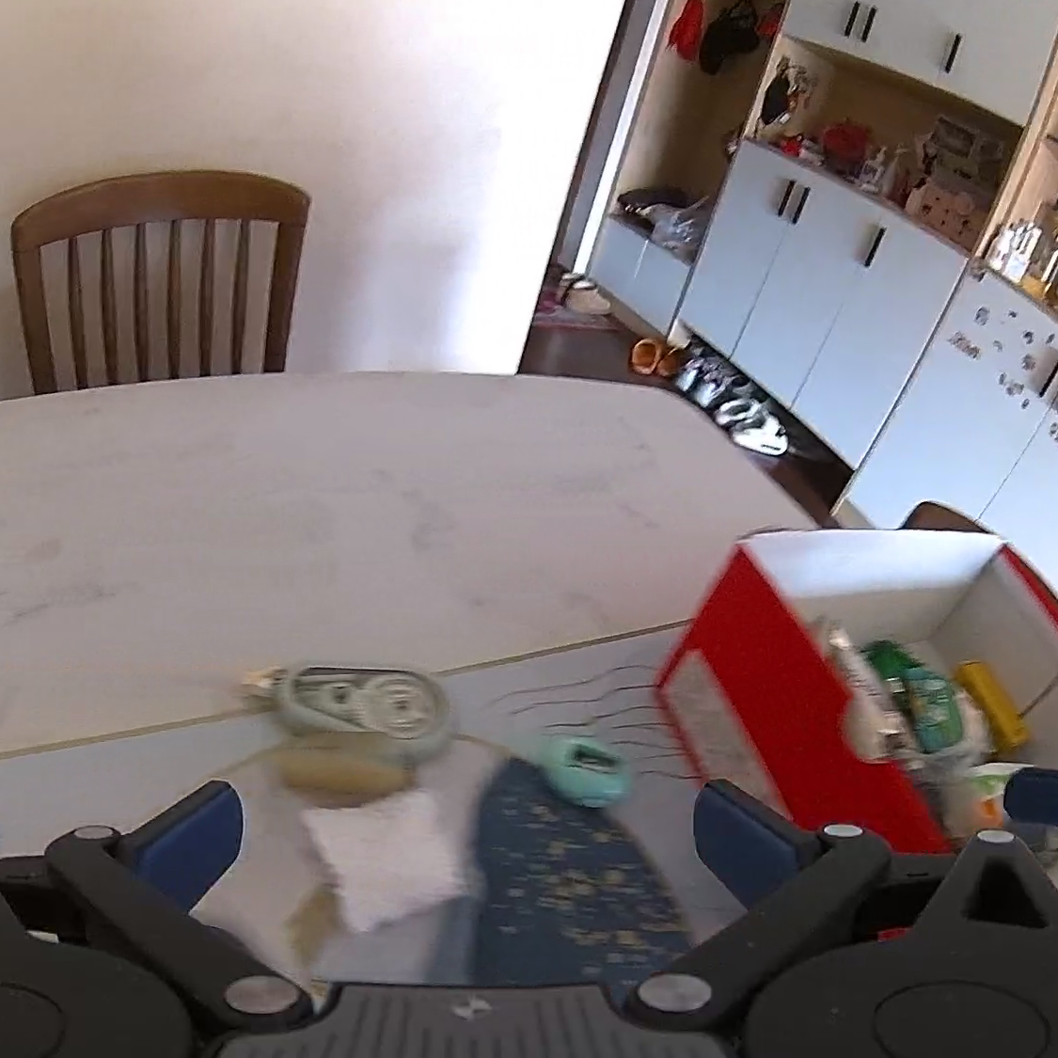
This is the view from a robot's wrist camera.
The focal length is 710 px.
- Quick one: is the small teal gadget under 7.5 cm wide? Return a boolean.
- true
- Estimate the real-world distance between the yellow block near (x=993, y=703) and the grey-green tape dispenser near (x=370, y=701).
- 40.9 cm
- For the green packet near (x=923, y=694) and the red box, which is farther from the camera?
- the green packet
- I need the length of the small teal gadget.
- 4.6 cm
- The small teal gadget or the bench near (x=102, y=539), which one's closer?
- the small teal gadget
